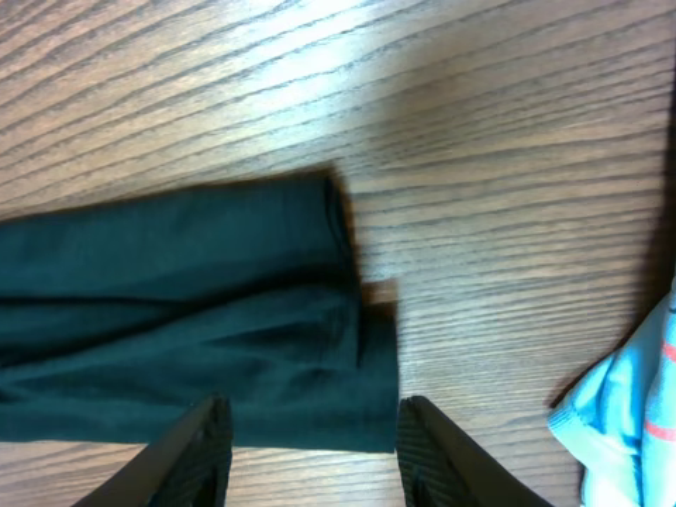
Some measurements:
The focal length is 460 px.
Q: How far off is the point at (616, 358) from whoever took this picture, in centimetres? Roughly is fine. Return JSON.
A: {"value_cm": 24}
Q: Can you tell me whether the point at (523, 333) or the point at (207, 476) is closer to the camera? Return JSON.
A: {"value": "point at (207, 476)"}
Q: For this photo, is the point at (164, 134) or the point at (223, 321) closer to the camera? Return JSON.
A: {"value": "point at (164, 134)"}
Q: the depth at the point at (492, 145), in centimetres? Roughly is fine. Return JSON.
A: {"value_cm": 20}
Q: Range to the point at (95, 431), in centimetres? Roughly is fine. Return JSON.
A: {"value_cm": 31}
